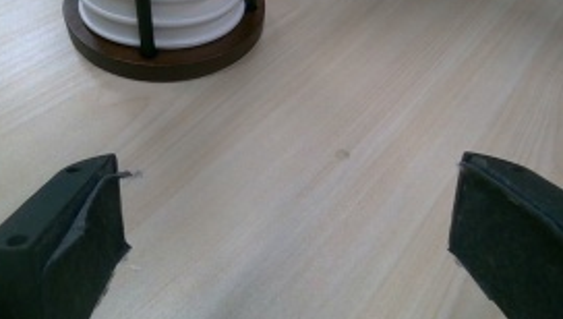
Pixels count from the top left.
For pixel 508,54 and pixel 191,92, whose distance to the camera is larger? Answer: pixel 508,54
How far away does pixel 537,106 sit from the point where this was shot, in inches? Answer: 9.4
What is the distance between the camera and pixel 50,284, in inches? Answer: 2.5
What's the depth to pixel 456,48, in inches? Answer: 10.3
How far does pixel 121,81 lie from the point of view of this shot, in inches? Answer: 8.3
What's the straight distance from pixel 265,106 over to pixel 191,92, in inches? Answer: 1.4
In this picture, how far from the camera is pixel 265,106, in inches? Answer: 8.4
